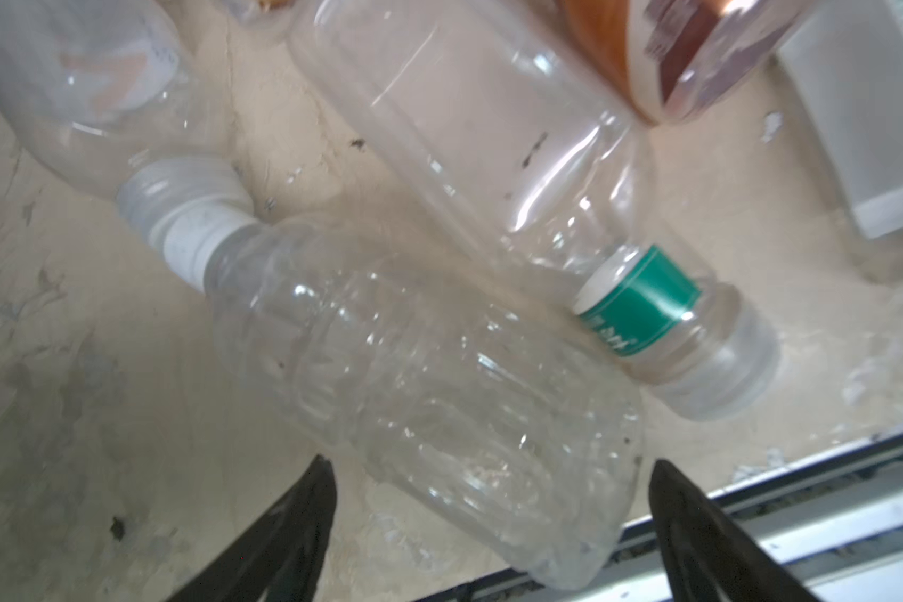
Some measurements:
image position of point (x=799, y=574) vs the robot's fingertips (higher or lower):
Lower.
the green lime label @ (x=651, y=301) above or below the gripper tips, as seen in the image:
Above.
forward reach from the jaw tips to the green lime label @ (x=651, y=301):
0.023 m.
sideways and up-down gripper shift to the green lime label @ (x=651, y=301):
0.046 m to the right, then 0.036 m up.
